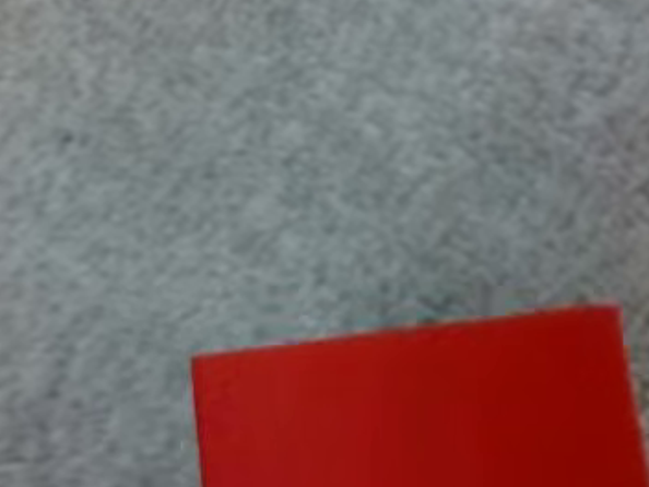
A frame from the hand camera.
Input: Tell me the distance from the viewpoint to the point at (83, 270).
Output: 0.171 m
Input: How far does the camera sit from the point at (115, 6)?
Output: 0.180 m
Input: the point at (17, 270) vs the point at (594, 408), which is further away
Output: the point at (17, 270)
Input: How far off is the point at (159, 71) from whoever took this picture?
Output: 0.177 m
